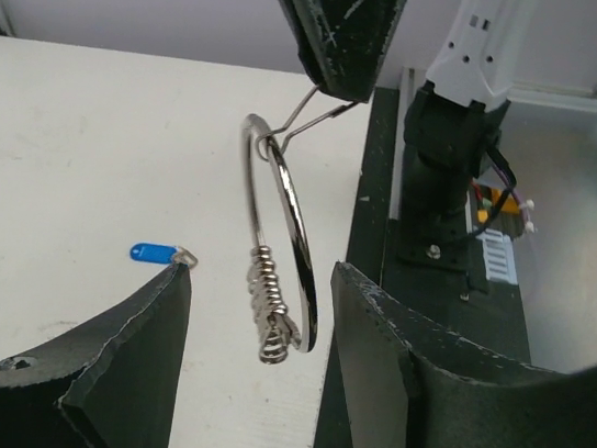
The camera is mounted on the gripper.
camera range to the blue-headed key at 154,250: 18.5 inches
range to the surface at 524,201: 22.0 inches
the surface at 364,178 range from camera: 22.6 inches
